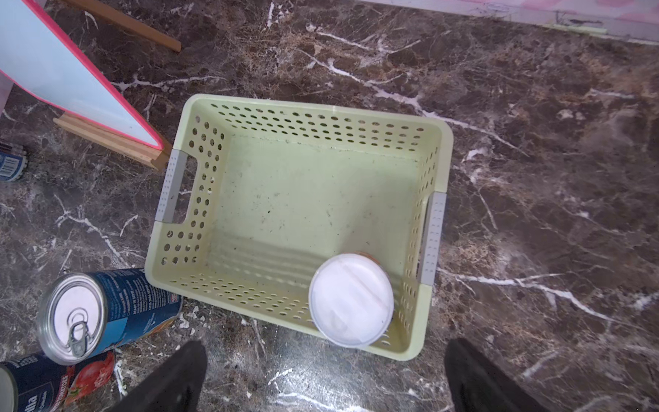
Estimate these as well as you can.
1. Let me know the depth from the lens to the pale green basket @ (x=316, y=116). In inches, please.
10.8 inches
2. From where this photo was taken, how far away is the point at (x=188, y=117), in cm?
28.3 centimeters
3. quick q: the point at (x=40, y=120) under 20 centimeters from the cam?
Nope
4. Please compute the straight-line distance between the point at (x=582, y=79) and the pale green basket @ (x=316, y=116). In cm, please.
31.8 centimeters
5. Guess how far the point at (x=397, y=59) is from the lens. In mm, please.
346 millimeters
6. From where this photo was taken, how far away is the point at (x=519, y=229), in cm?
29.4 centimeters
